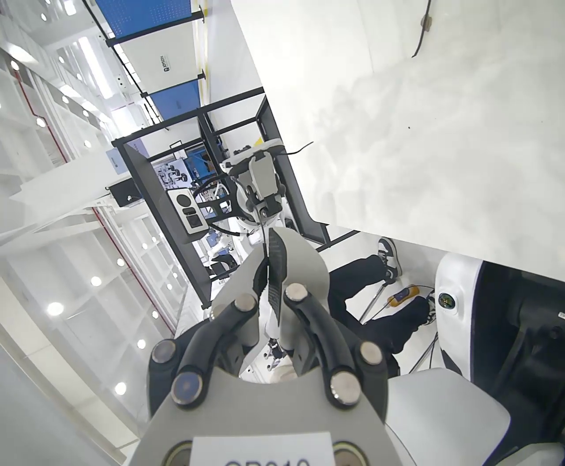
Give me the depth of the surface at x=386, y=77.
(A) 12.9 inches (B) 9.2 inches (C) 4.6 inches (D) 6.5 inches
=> (B) 9.2 inches
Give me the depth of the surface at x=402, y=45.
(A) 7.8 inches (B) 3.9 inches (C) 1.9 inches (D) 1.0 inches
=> (A) 7.8 inches
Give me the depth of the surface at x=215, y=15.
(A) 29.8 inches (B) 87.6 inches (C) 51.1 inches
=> (B) 87.6 inches
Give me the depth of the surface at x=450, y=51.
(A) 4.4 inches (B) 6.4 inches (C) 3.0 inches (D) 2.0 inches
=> (B) 6.4 inches
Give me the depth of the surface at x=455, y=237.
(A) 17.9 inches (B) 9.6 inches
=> (B) 9.6 inches
